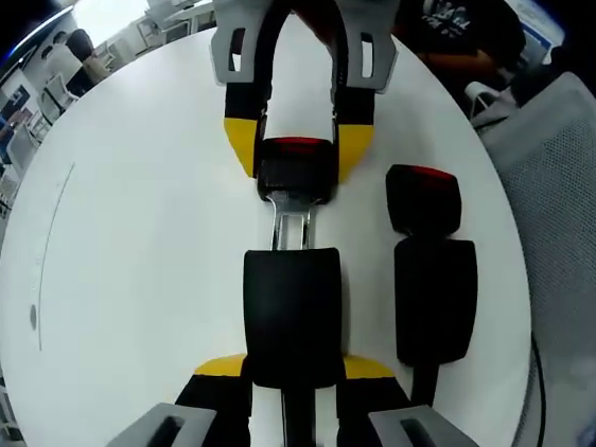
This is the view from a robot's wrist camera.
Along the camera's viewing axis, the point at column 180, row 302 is 13.1 centimetres out.
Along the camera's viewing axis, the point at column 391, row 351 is 11.3 centimetres out.
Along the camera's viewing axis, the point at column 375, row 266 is 13.4 centimetres out.
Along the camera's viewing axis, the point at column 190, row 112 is 20.5 centimetres out.
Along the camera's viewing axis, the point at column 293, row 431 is 8.1 centimetres out.
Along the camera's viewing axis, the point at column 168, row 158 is 18.1 centimetres out.
